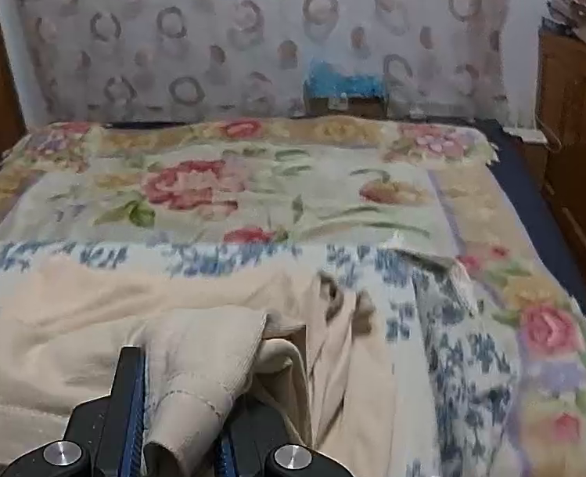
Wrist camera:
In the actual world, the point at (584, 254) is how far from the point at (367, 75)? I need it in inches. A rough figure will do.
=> Around 44 in.
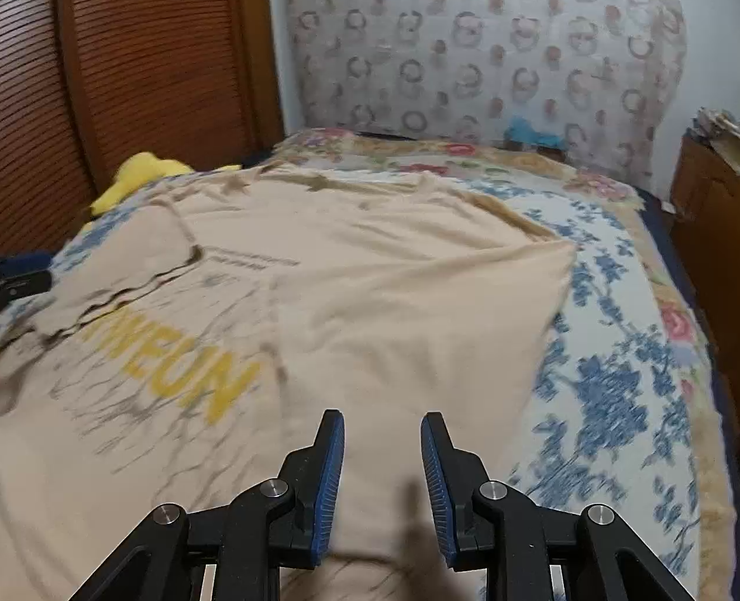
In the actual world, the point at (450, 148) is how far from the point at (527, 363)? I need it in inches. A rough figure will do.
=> Around 51 in.
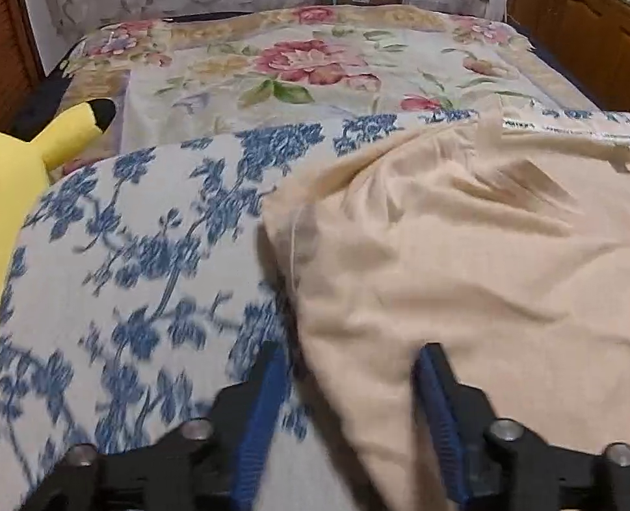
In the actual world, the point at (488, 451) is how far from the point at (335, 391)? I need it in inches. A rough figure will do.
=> Around 2 in.
